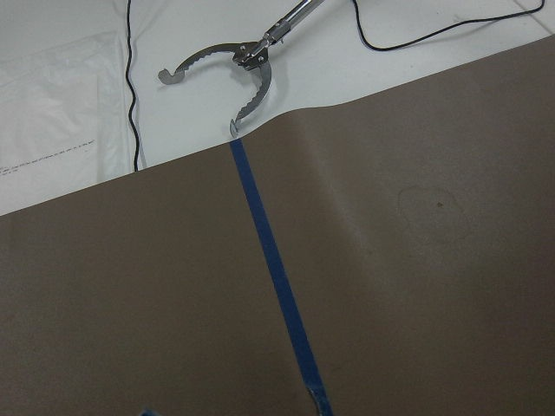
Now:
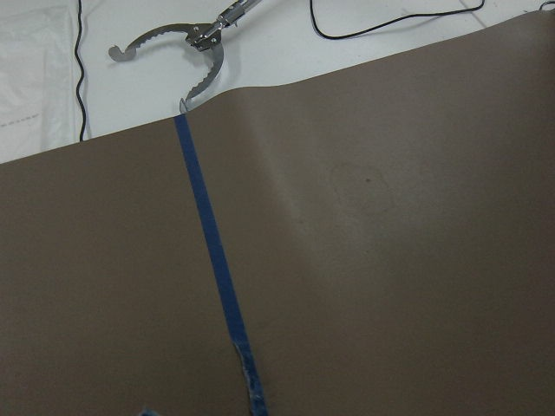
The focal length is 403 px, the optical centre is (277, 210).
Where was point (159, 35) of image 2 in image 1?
[206, 56]
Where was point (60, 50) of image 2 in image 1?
[111, 76]
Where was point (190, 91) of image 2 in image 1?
[239, 111]
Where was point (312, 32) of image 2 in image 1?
[360, 44]
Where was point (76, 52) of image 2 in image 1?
[127, 76]
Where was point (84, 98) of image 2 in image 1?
[136, 122]
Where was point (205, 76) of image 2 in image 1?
[254, 96]
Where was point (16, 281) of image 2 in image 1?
[83, 315]
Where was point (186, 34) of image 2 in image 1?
[232, 53]
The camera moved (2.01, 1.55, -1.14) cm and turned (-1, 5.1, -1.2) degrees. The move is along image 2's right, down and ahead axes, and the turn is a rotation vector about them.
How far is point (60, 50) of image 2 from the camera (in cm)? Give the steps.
In image 1: (111, 76)
Lens distortion: small
Corrected for the turn = (111, 76) rotated by (1, -5.1, 1.2) degrees = (69, 58)
Parallax in x = 69 - 60 = 9 px, too small to triangulate
Estimated depth ≈ 55.0 cm
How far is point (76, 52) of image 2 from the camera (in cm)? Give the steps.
In image 1: (127, 76)
Lens distortion: small
Corrected for the turn = (127, 76) rotated by (1, -5.1, 1.2) degrees = (87, 59)
Parallax in x = 87 - 76 = 11 px
Pixels from centre = 87 - 277 = -190 px
Depth = (focal length * move right - pixels from centre * move ahead) / parallax = (403 * 2.01 - (-190) * (-1.14)) / 11 = (810.03 - 216.6) / 11 = 593.43 / 11 = 53.9 cm
